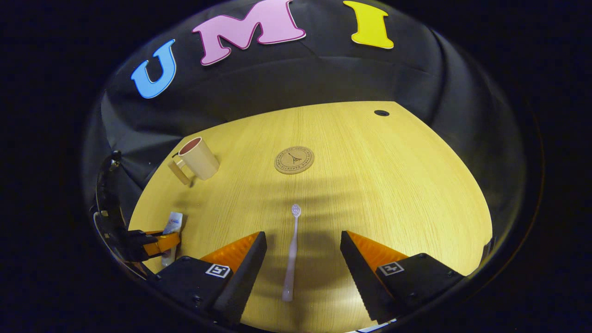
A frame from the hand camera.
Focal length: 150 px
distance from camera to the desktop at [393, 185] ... 23.5 centimeters
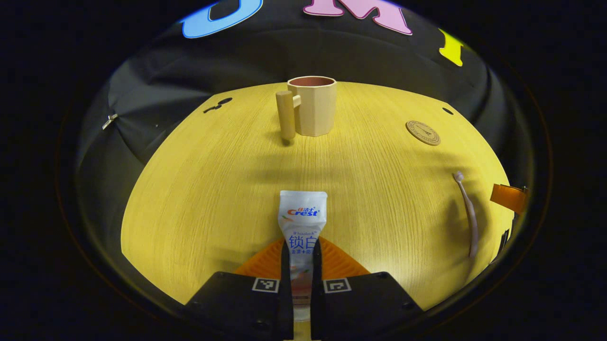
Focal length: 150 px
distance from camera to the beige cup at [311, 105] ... 19.9 centimeters
